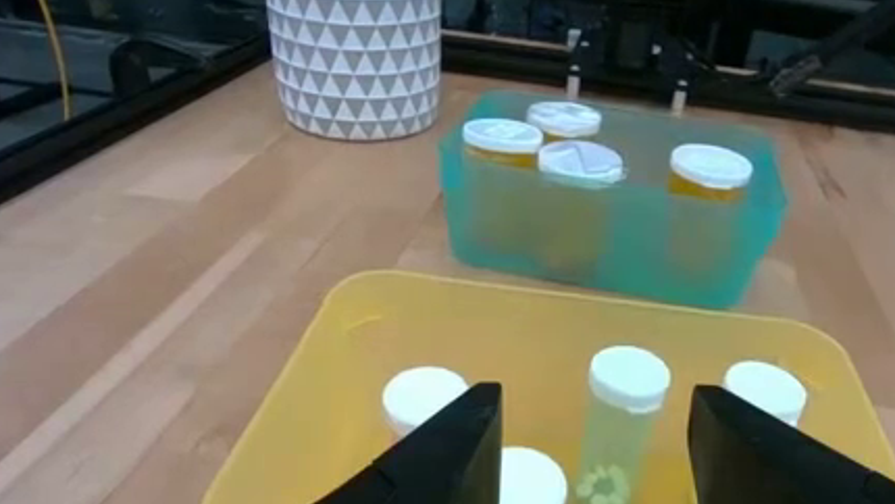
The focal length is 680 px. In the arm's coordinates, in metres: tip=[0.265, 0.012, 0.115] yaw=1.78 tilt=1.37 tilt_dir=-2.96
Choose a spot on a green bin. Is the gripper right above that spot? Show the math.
Green bin: pixel (608, 234)
Spot straight below the gripper: below the image
Offset right in the image ≈ 0.040 m
Offset up in the image ≈ 0.249 m
Image right, in the arm's axes = (cos(yaw), sin(yaw)) = (cos(1.78), sin(1.78)) = (-0.208, 0.978)
Image up, in the arm's axes = (-sin(yaw), cos(yaw)) = (-0.978, -0.208)
Move = offset right × image right + offset up × image up = 0.040 × (-0.208, 0.978) + 0.249 × (-0.978, -0.208) = (-0.252, -0.013) m
New position = tip + move = (0.265, 0.012) + (-0.252, -0.013) = (0.013, -0.001) m
Length of the move = √((-0.252)² + (-0.013)²) = 0.252 m
Lined up (within 0.02 m)? 0.252 ≥ 0.02, so no
